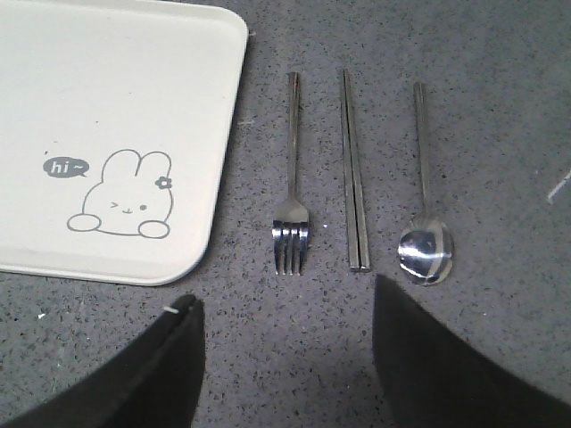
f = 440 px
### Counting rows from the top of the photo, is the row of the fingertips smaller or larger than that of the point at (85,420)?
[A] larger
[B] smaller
B

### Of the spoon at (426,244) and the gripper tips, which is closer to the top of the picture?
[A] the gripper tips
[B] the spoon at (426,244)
B

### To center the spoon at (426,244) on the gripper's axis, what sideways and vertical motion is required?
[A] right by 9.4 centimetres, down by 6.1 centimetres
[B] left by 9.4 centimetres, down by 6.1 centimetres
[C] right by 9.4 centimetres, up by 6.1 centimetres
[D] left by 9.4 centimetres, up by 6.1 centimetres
A

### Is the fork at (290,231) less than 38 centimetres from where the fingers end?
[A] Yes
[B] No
A

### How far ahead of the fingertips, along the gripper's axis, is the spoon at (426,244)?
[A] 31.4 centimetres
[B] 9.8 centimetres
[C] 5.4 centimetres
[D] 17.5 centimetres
D

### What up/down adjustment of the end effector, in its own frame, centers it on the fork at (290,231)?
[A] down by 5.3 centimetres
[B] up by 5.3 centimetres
A

